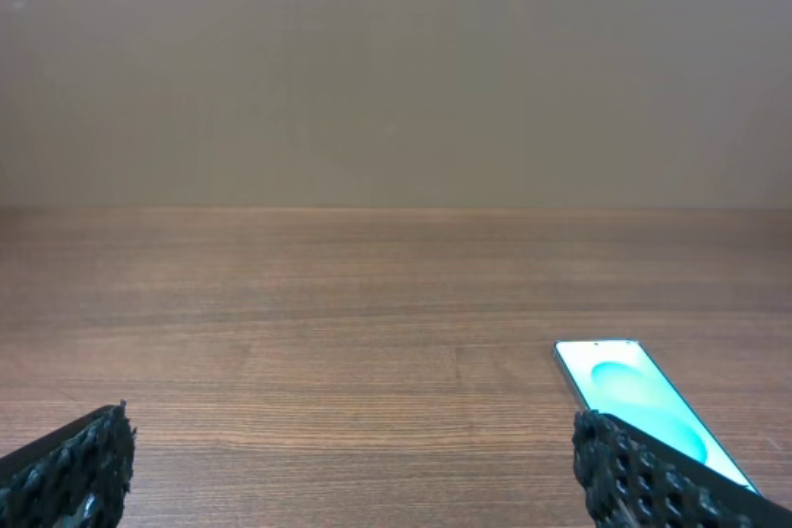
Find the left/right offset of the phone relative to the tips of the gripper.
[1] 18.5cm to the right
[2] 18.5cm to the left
[1] 18.5cm to the right

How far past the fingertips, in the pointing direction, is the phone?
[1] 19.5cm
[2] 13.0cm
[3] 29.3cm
[1] 19.5cm

